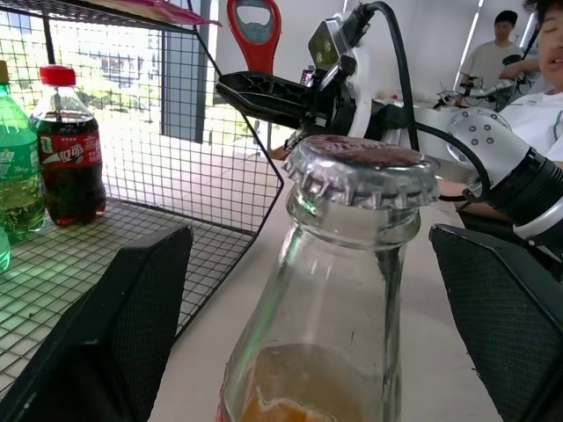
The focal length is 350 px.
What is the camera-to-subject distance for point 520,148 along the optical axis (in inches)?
10.15

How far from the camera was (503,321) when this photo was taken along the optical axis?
68 millimetres

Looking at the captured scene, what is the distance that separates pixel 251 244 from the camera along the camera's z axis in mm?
365

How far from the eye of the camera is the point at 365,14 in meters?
0.246

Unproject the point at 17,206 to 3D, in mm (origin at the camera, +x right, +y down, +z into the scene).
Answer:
(-237, -6, 310)

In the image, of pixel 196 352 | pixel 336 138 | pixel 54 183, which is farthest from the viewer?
pixel 54 183

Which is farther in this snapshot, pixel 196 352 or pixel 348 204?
pixel 196 352

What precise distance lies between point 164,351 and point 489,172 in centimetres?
27.0

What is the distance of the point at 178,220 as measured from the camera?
1.338ft

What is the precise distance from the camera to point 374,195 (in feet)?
0.249

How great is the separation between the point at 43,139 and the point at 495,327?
14.82 inches

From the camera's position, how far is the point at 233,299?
0.938 feet

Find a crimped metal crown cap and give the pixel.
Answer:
(362, 168)

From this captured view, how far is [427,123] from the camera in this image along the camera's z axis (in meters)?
0.260

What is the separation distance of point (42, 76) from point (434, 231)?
36.2 centimetres

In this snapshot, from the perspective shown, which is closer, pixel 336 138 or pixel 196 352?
pixel 336 138

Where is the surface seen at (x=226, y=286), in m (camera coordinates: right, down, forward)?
(-0.047, 0.063, 0.300)

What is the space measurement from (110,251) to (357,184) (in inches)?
12.64
